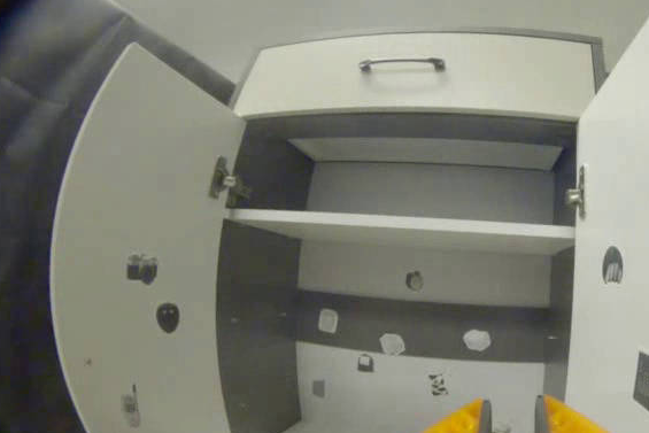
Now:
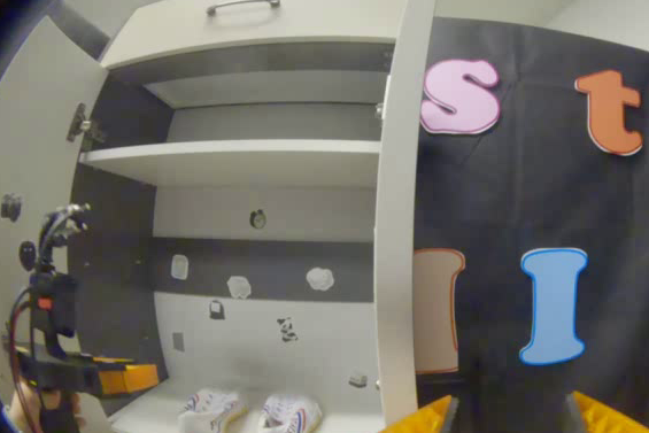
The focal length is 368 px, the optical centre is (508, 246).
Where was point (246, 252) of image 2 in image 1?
[400, 311]
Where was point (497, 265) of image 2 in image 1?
hidden
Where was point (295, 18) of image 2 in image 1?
[464, 86]
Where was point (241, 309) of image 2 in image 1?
[392, 364]
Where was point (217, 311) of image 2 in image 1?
[366, 364]
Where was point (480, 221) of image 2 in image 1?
hidden
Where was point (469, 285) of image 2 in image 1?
hidden
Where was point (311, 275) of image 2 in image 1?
[468, 336]
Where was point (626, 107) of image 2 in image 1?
out of view
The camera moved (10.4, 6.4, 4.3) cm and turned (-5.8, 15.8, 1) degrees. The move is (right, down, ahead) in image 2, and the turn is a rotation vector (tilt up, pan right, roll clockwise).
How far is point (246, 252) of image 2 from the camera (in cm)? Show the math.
Match in image 1: (400, 311)
Lens distortion: too large to triangulate
Estimated depth ~ 54.3 cm
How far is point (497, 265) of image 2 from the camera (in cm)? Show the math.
Match in image 1: hidden, so can't triangulate
Estimated depth ~ 81.5 cm
